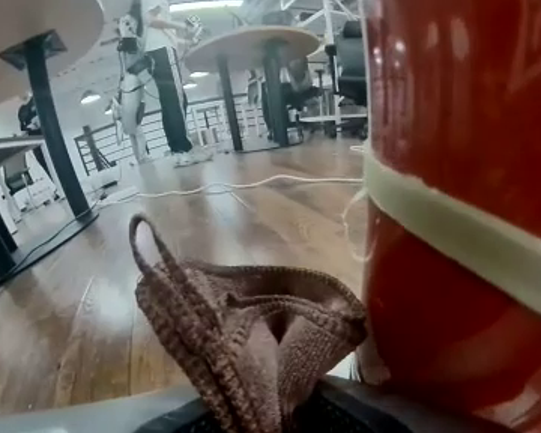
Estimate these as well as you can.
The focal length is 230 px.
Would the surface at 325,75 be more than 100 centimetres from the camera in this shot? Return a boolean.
true
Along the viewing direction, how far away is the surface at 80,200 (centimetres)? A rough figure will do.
Roughly 73 centimetres from the viewpoint.
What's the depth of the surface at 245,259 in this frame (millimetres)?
326 millimetres or so.
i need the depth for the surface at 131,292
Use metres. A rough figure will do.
Roughly 0.28 metres from the viewpoint.
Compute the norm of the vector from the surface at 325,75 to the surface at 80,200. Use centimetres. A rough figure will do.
Looks like 243 centimetres.
